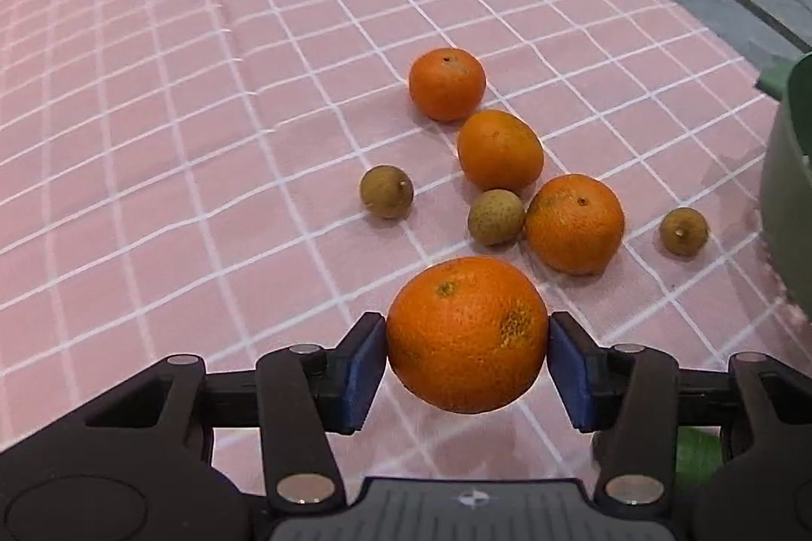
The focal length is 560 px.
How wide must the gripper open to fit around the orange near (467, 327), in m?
0.040 m.
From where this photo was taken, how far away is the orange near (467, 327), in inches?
5.1 in.
